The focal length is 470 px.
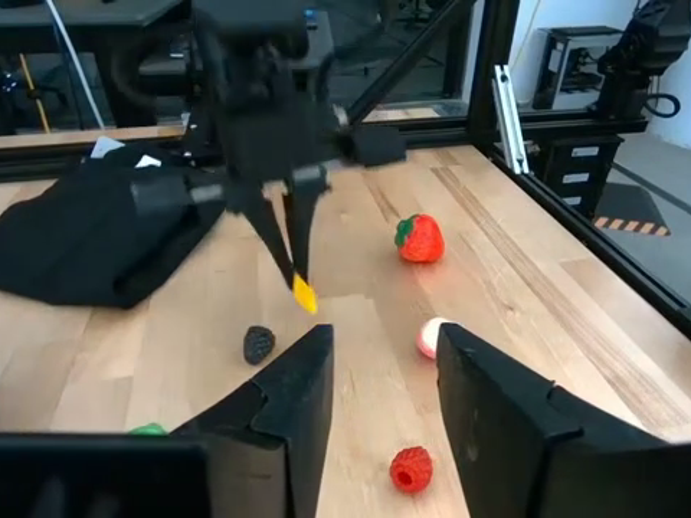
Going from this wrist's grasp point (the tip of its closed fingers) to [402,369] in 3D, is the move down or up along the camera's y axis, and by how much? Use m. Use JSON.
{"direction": "down", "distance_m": 0.060}

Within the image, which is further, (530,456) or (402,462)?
(402,462)

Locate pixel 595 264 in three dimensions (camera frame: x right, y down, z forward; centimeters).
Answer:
(23.9, 0.5, 44.5)

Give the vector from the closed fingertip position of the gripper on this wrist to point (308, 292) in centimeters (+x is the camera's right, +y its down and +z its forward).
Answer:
(-3.7, 0.5, 23.1)

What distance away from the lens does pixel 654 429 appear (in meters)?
0.295

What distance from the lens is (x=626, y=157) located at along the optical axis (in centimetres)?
278.7

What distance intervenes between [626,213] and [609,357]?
86.46 inches

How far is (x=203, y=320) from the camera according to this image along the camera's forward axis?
0.379 m

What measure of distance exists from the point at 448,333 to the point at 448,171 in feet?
1.781

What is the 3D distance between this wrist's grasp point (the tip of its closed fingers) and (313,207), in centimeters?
22.5

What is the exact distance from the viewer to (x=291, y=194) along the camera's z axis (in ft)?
1.063

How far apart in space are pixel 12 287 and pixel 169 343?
6.47 inches

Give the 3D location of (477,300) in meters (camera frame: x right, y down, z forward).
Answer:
(0.113, 0.035, 0.401)

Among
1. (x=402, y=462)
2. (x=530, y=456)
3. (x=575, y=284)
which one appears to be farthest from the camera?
(x=575, y=284)

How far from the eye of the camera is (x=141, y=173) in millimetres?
543

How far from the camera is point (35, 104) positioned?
2.057 meters

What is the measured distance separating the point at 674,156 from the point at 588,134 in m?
2.700

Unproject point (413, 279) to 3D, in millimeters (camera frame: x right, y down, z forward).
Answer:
(62, 19, 424)

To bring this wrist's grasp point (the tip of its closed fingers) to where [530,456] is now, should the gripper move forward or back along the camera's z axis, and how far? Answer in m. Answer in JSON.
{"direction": "back", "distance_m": 0.047}

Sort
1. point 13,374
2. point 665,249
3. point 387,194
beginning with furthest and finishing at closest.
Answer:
point 665,249 > point 387,194 > point 13,374

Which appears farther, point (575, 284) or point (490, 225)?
point (490, 225)

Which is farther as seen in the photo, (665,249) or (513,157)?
(665,249)

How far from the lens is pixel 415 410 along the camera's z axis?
307mm

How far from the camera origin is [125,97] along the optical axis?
0.864 meters

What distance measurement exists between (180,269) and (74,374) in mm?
134

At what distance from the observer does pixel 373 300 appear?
0.401 m
